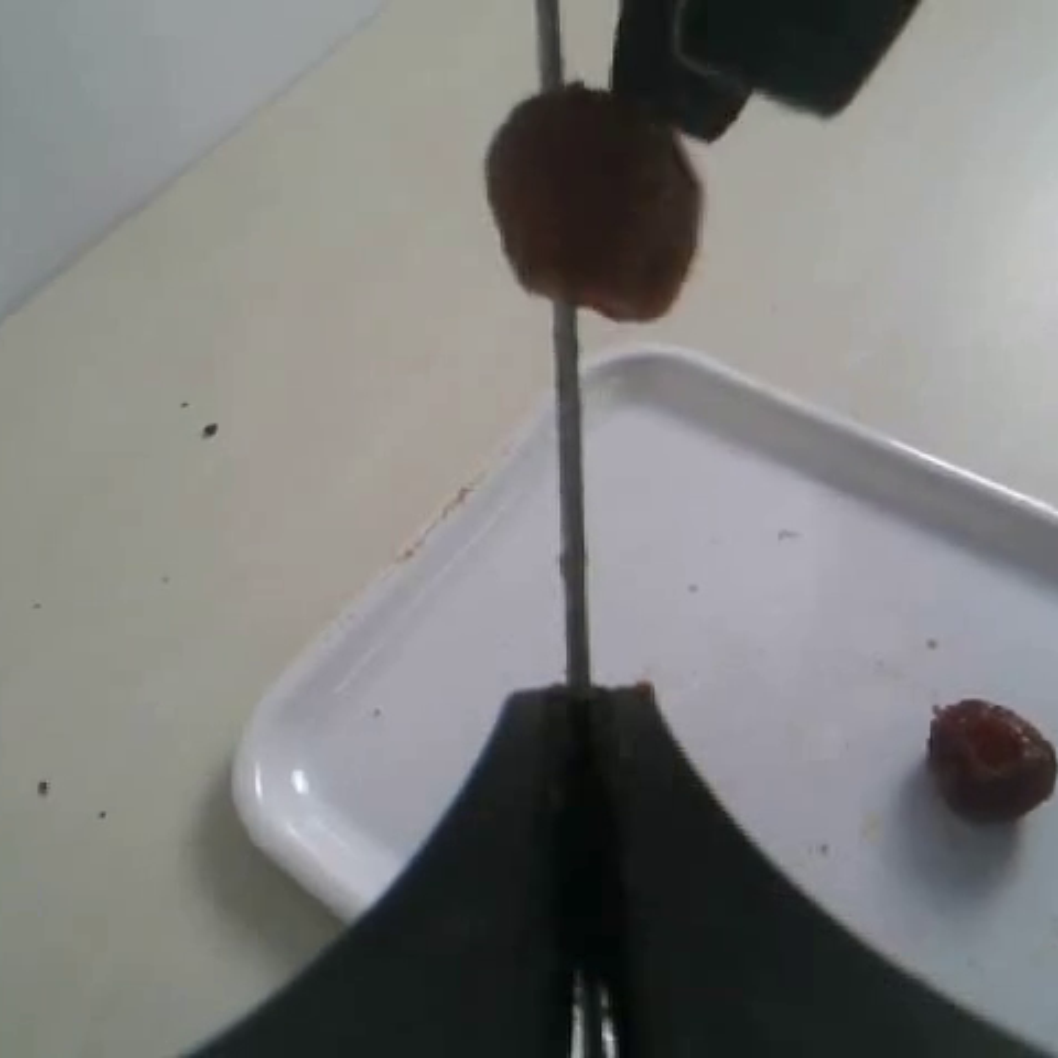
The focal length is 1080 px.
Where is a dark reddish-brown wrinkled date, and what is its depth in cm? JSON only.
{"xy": [995, 765], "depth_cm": 24.3}
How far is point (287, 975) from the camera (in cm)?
25.0
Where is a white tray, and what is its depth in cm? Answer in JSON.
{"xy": [810, 583], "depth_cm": 30.2}
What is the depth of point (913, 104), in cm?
44.1
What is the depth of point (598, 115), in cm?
10.5
